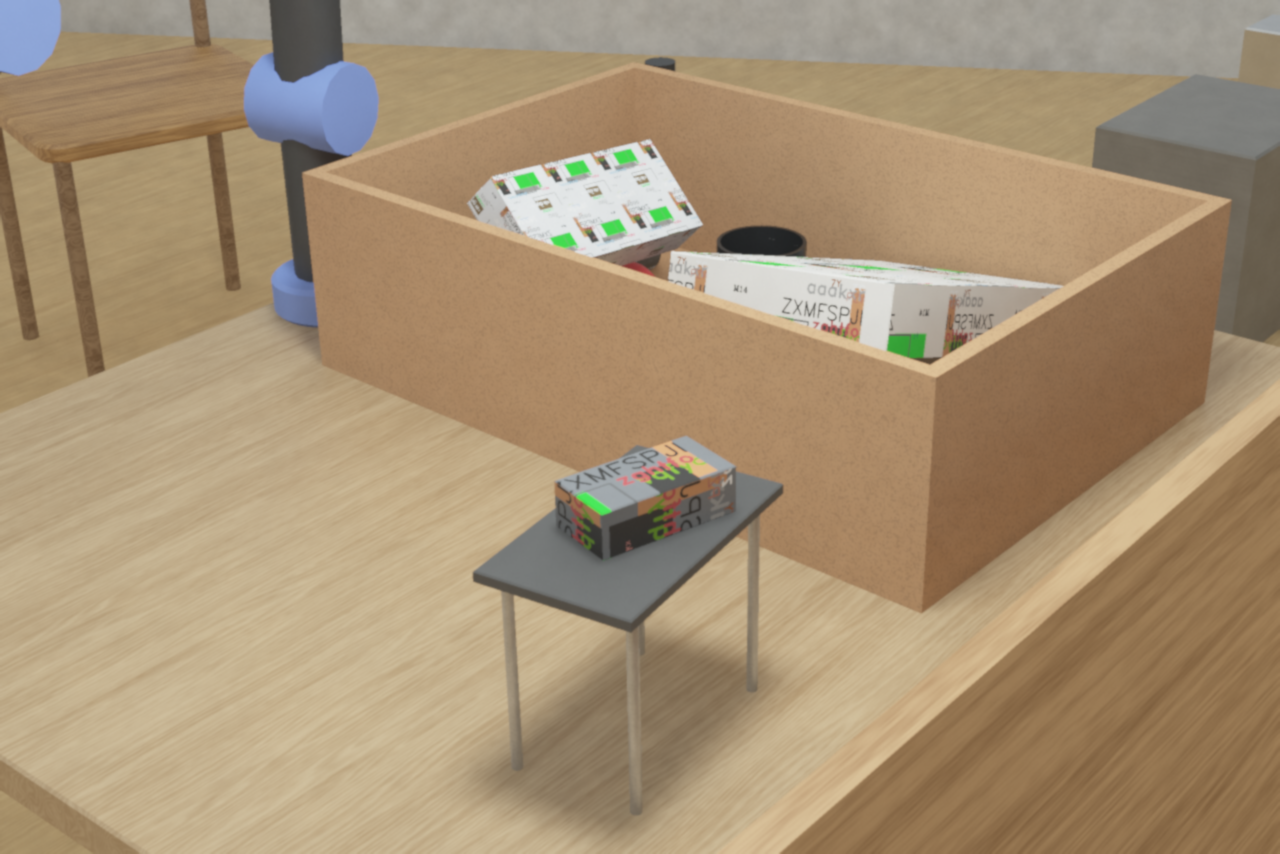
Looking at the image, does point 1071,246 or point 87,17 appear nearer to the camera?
point 1071,246

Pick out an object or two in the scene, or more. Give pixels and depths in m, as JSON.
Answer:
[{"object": "box", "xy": [645, 497], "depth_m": 1.011}]

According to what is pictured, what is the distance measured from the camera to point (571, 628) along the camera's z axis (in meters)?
1.203

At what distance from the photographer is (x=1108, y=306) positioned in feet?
4.234

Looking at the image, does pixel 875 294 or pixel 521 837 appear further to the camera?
pixel 875 294

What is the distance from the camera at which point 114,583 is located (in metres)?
1.262

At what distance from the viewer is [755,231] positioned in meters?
1.588

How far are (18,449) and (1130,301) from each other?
842mm

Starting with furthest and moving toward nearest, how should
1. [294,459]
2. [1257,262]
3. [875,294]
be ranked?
[1257,262], [294,459], [875,294]

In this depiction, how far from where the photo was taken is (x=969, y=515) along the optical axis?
1.222 meters

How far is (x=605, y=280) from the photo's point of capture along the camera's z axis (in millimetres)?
1300

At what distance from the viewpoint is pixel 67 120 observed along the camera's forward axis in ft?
9.490

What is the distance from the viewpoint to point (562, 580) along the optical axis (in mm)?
993

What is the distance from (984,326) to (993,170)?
7.75 inches

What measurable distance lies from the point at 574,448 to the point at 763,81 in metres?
3.347

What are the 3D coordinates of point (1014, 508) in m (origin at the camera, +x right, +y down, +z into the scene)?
(0.255, 0.056, 1.271)

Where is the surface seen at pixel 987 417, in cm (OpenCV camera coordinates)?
(22.4, -0.6, 120.1)

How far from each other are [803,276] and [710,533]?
0.337 metres
